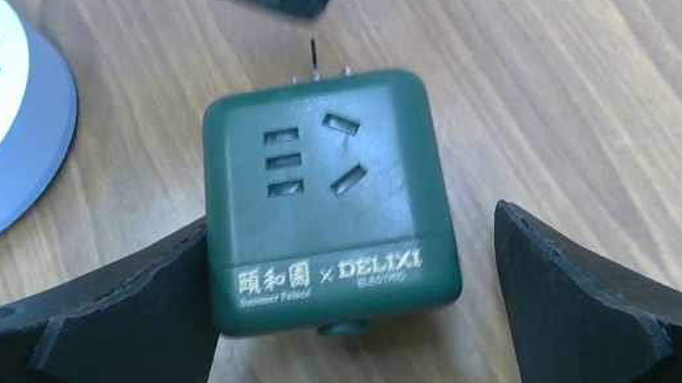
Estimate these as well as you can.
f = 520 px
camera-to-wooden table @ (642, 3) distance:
19.0 cm
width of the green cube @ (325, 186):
5.4 cm
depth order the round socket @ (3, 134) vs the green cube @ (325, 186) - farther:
The round socket
